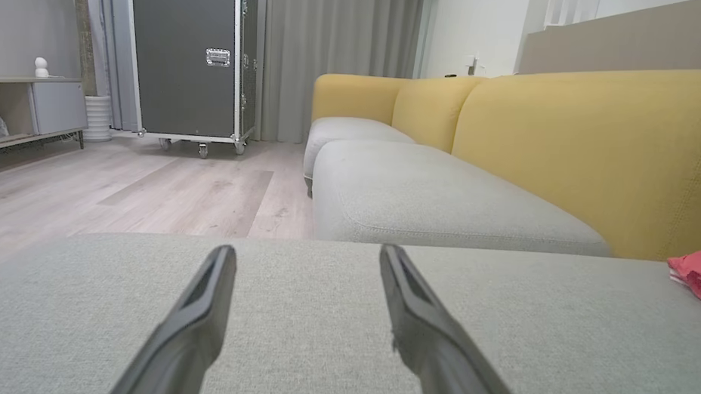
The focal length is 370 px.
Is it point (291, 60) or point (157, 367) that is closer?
point (157, 367)

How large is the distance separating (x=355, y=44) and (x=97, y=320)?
11.991 ft

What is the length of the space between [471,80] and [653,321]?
1586mm

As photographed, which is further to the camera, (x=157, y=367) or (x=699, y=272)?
(x=699, y=272)

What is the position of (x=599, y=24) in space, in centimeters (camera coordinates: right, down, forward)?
(86.2, -60.0, 140.8)

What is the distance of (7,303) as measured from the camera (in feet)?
0.928

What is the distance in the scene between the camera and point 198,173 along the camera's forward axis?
7.266 ft

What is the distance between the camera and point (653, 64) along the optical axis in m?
1.164

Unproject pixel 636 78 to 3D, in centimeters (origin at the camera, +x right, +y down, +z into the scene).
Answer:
(62.5, -26.0, 88.6)

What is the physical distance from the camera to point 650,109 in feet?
2.617

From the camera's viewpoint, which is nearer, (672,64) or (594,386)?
(594,386)

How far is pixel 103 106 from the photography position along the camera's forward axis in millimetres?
2759

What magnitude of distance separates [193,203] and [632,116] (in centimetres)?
157.1

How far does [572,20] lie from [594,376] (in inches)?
77.81

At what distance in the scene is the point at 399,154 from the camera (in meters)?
1.316

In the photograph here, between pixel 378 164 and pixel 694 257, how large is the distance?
0.725m

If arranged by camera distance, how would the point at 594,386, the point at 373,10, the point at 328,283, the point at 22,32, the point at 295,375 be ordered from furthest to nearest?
the point at 373,10, the point at 22,32, the point at 328,283, the point at 594,386, the point at 295,375

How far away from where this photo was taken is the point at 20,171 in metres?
1.846

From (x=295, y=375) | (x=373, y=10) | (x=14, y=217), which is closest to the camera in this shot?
(x=295, y=375)

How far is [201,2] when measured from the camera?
2319mm

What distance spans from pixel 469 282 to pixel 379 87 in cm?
260.3

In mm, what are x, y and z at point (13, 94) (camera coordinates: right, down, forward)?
(-2007, -628, 1981)

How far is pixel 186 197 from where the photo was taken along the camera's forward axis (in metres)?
1.737
